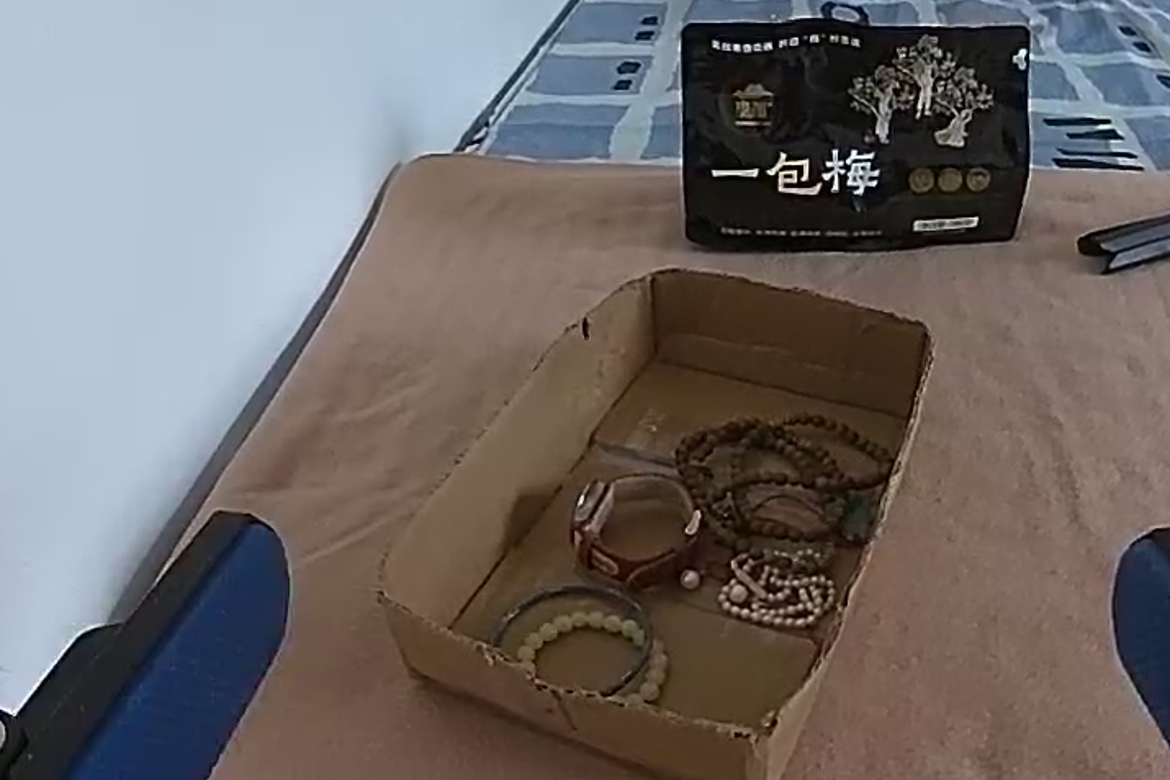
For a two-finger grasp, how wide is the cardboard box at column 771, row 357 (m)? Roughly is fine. 0.18 m
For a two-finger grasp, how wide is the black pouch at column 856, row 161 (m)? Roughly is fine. 0.15 m
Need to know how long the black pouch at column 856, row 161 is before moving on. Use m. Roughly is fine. 0.23 m
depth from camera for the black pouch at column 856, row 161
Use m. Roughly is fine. 0.65 m
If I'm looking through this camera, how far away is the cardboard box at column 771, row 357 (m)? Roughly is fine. 0.54 m
